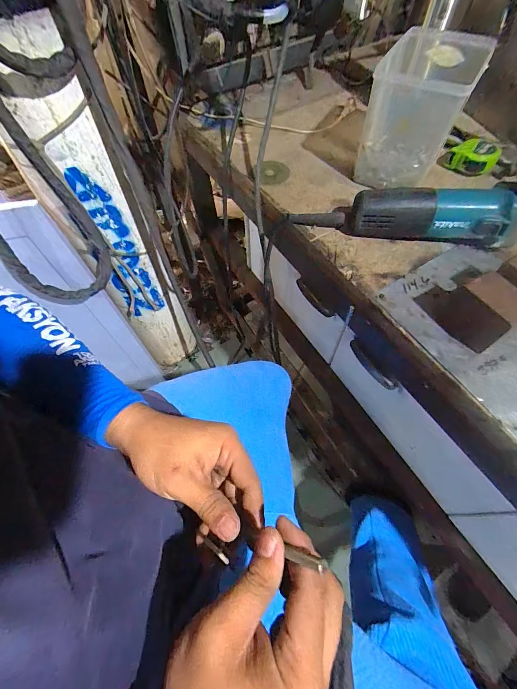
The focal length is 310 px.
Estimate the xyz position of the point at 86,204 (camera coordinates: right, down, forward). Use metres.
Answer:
(-0.361, -0.295, 0.644)

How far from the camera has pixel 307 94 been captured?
690 mm

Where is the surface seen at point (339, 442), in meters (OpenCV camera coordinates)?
(0.262, 0.318, 1.020)

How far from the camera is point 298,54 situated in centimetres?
86.5

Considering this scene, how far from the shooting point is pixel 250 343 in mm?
1269

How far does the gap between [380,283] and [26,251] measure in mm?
686

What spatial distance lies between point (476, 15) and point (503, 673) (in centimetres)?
141.5

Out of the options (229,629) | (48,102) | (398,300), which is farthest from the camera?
(48,102)

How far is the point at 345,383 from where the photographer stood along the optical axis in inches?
26.16

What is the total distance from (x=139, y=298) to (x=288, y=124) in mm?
595

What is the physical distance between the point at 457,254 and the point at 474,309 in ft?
0.425

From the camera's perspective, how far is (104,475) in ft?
0.895

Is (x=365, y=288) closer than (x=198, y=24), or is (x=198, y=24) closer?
(x=365, y=288)

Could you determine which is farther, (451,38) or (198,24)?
(198,24)

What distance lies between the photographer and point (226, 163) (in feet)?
1.954

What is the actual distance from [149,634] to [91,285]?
0.683 metres

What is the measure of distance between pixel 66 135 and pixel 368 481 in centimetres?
110.4

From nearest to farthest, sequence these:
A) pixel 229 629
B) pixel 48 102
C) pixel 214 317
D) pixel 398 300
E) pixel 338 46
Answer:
pixel 229 629
pixel 398 300
pixel 48 102
pixel 338 46
pixel 214 317

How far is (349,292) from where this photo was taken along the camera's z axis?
445mm

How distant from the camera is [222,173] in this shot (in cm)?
61.3

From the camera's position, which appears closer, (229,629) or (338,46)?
(229,629)

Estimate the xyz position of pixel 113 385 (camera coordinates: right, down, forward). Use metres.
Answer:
(-0.149, 0.042, 0.318)

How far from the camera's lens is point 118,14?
1.844 feet
